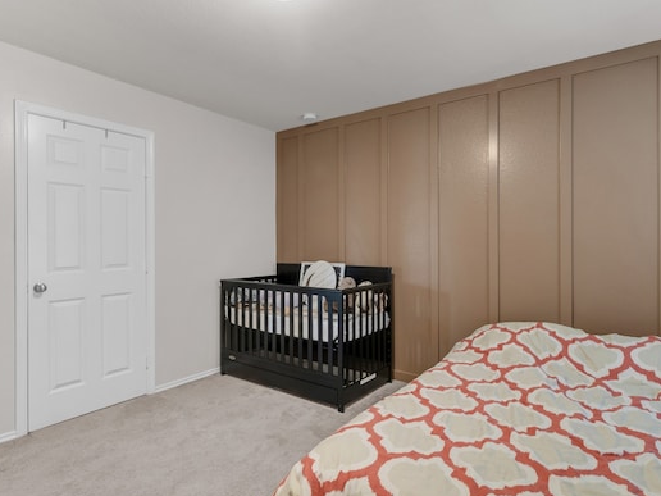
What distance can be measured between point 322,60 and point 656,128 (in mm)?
2052

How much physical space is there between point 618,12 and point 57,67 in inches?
130

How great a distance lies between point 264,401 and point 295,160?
91.9 inches

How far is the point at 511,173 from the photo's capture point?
281 cm

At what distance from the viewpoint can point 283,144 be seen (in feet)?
13.6

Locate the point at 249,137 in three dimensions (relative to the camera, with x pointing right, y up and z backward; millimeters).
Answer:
(-806, 1093, -3900)

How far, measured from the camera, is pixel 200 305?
11.3 ft

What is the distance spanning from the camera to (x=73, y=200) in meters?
2.64

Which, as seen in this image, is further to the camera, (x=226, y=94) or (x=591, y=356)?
(x=226, y=94)

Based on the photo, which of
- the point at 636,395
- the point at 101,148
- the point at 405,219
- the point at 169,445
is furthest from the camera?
the point at 405,219

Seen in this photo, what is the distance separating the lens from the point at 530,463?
1.24 meters

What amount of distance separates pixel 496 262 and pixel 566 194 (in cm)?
64

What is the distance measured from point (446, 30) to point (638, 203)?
60.9 inches

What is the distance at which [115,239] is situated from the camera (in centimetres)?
287

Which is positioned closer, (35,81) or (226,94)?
(35,81)

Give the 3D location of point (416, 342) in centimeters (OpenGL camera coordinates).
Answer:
(72, -79, -324)

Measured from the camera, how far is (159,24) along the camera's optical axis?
2.12 m

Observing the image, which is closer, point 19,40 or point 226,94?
point 19,40

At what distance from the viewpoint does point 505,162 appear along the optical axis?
2.83m

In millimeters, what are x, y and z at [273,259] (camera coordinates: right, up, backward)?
(-605, -122, -4167)

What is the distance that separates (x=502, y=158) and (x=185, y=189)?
252 centimetres

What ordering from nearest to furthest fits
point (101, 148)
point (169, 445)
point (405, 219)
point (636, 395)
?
point (636, 395) → point (169, 445) → point (101, 148) → point (405, 219)

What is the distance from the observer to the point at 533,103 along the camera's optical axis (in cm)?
272
